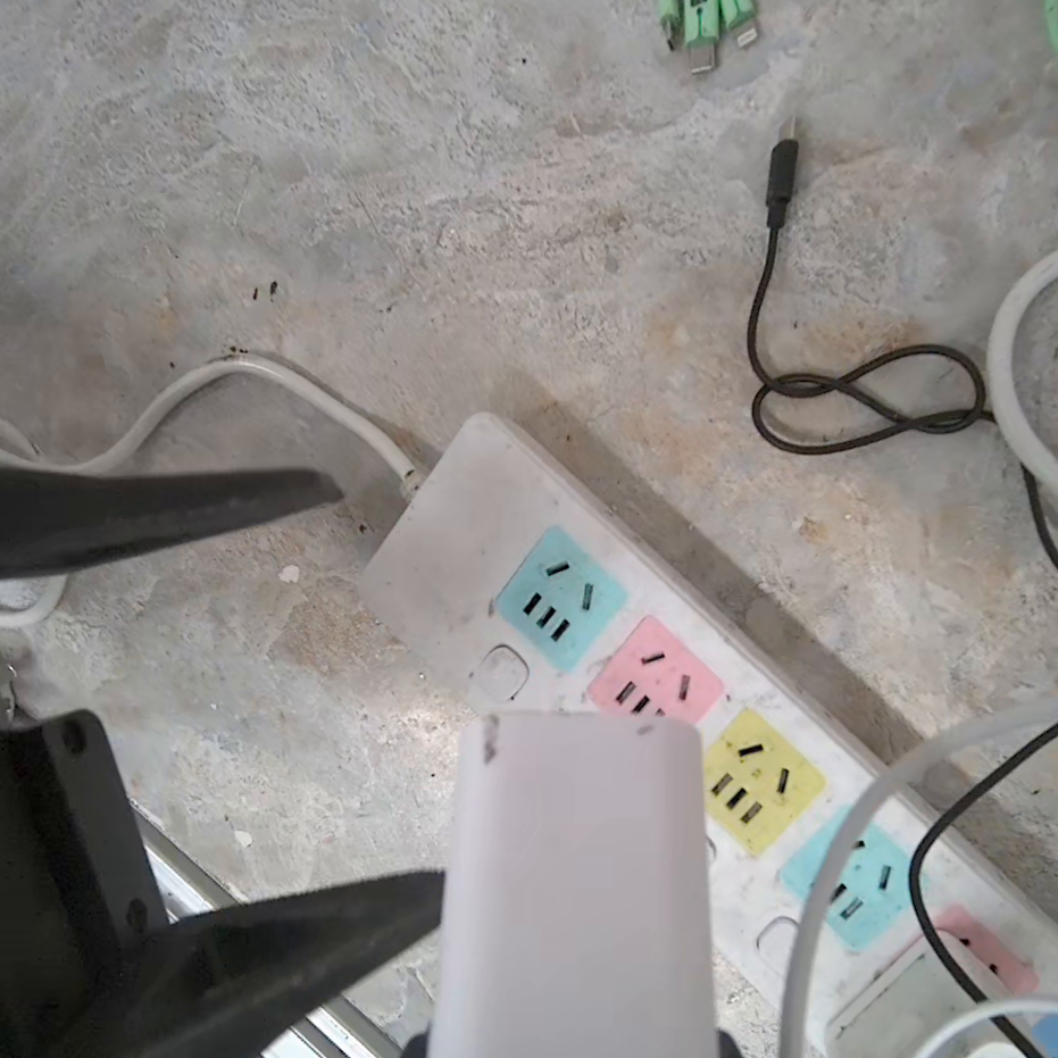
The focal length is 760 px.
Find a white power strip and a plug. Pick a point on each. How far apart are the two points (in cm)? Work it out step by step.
White power strip: pixel (541, 610), depth ≈ 25.8 cm
Plug: pixel (784, 151), depth ≈ 24.3 cm
Gap across the image ≈ 15.7 cm
Depth gap = 25.8 - 24.3 = 1.5 cm
Distance = sqrt(gap across the image^2 + depth gap^2) = sqrt(15.7^2 + 1.5^2) = 15.8 cm
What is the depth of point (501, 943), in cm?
7.3
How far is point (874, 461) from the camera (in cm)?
25.5
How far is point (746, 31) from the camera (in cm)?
24.7
